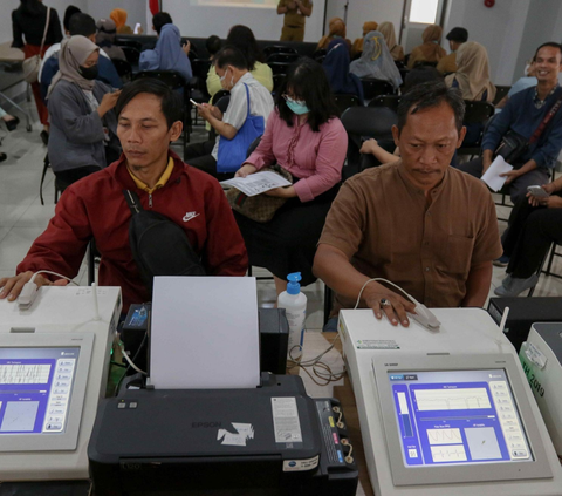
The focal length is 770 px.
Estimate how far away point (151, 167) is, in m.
2.22
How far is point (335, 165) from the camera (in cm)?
292.2
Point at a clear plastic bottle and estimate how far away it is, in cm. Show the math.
Pixel: (294, 312)
Edges: (292, 273), (296, 357)
Span in the image = sqrt((296 - 292)**2 + (357 - 273)**2) = 84 px
Real span ~ 20.9 cm
Depth = focal length * real span / span in the image = 770 * 20.9 / 84 = 191.6 cm
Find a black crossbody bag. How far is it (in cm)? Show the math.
Pixel: (159, 244)
Edges: (123, 190), (183, 274)
Span in the image = sqrt((183 - 123)**2 + (274 - 190)**2) = 103 px
Real span ~ 27.7 cm
Depth = focal length * real span / span in the image = 770 * 27.7 / 103 = 207.1 cm
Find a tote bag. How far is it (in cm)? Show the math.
Pixel: (239, 142)
Edges: (221, 171), (247, 86)
Span in the image = sqrt((247 - 221)**2 + (171 - 86)**2) = 89 px
Real span ~ 39.5 cm
Depth = focal length * real span / span in the image = 770 * 39.5 / 89 = 341.7 cm
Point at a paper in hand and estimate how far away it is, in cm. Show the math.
Pixel: (258, 183)
Edges: (220, 183), (288, 181)
Span in the image = sqrt((288 - 220)**2 + (183 - 181)**2) = 68 px
Real span ~ 25.1 cm
Depth = focal length * real span / span in the image = 770 * 25.1 / 68 = 284.2 cm
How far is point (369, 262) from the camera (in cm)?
224.4
